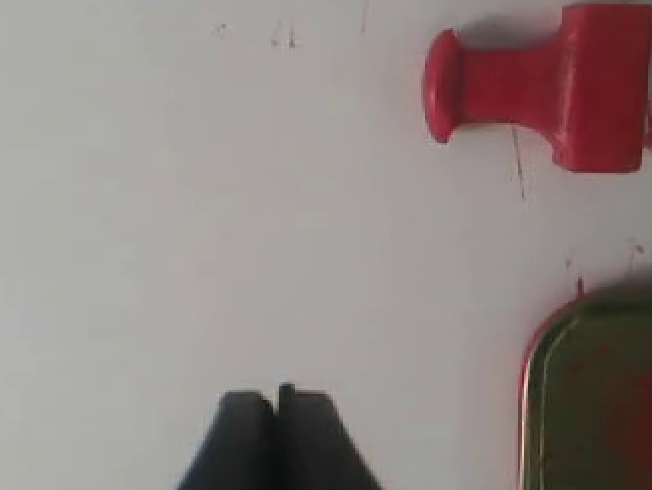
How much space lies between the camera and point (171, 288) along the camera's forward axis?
26.0cm

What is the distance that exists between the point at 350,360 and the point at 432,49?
3.39 inches

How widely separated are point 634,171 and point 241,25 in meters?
0.10

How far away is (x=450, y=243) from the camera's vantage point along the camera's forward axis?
27.1 centimetres

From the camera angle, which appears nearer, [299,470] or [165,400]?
[299,470]

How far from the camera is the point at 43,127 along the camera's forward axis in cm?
24.7

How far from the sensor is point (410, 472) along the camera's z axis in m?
0.28

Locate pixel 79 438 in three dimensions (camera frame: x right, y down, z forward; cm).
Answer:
(-6.6, 5.2, 26.4)

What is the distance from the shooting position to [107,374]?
26.2 cm

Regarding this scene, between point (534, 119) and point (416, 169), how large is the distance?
3.3 centimetres

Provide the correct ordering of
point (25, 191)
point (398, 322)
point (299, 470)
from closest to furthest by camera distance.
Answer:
point (299, 470) < point (25, 191) < point (398, 322)

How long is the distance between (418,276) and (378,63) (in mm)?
59

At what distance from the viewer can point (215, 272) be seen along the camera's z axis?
261 millimetres

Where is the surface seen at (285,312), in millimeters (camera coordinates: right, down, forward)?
(-11, 18, 267)

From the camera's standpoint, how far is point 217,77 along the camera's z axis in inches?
9.91

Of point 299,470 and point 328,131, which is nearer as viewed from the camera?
point 299,470

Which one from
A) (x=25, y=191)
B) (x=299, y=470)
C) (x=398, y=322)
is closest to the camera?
(x=299, y=470)

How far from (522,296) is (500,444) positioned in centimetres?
4.3

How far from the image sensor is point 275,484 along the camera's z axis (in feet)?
0.31

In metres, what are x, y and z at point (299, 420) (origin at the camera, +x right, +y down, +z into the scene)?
(-0.003, 0.019, 0.107)

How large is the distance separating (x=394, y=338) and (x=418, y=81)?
7.0 cm

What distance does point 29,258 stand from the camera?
25.3 cm

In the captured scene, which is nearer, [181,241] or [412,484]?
[181,241]
